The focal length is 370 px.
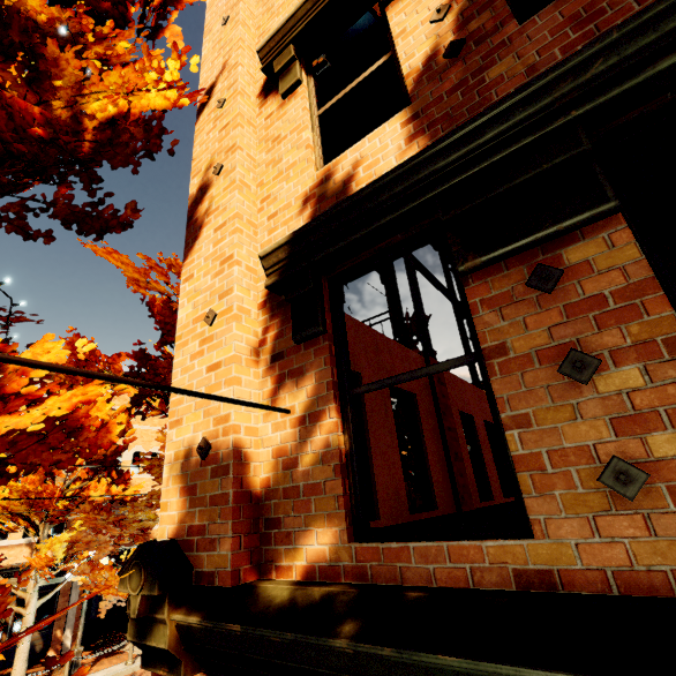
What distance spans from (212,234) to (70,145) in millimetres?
1398

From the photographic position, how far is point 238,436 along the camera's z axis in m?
2.72

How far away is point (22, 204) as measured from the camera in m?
3.32

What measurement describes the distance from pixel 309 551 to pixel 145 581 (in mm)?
1123

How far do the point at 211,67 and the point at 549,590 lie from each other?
657cm

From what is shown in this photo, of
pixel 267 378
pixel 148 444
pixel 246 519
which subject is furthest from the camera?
pixel 148 444

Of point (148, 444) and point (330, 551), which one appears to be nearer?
point (330, 551)

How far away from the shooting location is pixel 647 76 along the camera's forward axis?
177cm

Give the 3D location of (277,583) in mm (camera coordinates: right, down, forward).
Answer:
(-383, 1529, 2298)

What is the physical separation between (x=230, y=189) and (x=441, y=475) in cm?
555

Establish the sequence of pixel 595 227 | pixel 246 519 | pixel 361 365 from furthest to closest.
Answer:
pixel 361 365
pixel 246 519
pixel 595 227

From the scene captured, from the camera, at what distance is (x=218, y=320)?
3.23 m

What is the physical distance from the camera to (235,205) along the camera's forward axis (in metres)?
3.61

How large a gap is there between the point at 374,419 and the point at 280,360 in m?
2.63

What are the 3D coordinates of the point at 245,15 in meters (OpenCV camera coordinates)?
(-1.31, -4.50, 5.08)

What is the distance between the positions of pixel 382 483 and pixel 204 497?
2772 millimetres

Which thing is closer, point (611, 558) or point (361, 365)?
point (611, 558)

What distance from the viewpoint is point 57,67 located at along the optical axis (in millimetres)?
2779

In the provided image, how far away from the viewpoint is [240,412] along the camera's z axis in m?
2.81

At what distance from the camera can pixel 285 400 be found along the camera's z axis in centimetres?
282

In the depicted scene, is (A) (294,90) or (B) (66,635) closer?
(A) (294,90)

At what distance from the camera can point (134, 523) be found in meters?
6.26

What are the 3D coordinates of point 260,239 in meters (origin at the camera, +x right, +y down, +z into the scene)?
(-0.78, -0.98, 3.64)
